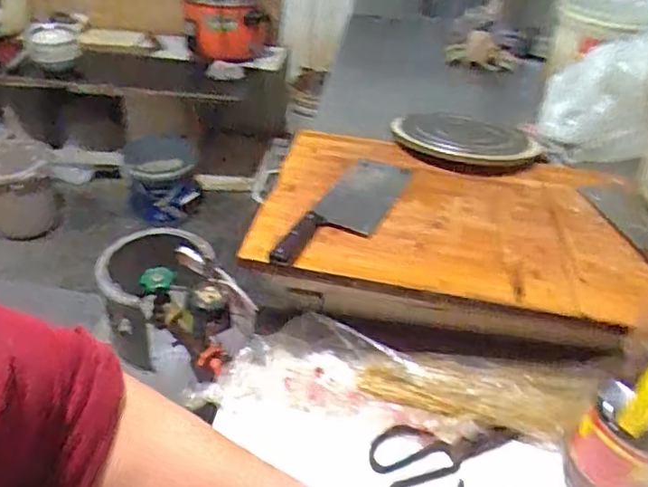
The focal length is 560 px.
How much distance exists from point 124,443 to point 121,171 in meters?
1.821

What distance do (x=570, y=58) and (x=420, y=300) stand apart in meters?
0.780

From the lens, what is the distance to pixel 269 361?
77.5cm

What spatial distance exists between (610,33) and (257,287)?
839mm

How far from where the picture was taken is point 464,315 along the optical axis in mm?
748

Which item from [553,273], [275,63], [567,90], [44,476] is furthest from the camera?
[275,63]

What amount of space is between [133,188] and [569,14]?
1.487m

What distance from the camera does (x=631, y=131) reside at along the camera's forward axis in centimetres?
95.3

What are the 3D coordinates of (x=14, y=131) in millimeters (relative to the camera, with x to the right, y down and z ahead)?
(-1100, -397, 1978)

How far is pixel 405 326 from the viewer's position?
82.3 centimetres

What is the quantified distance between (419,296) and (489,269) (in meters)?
0.111

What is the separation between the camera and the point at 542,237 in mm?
808

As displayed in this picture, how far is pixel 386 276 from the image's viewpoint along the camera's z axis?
717mm

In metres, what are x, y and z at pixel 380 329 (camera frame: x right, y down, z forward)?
(0.082, 0.126, 0.830)

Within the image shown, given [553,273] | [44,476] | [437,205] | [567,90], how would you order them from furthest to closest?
[567,90] > [437,205] > [553,273] > [44,476]

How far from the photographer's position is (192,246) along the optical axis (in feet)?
3.221

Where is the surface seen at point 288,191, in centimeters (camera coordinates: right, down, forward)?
(-5.5, -8.1, 87.2)

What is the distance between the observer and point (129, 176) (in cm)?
201.7

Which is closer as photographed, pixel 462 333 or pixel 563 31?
pixel 462 333

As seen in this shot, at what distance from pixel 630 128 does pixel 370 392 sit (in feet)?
2.076

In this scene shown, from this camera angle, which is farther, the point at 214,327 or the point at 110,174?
the point at 110,174

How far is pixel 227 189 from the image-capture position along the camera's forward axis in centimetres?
211.6

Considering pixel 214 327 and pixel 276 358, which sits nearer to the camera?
pixel 276 358
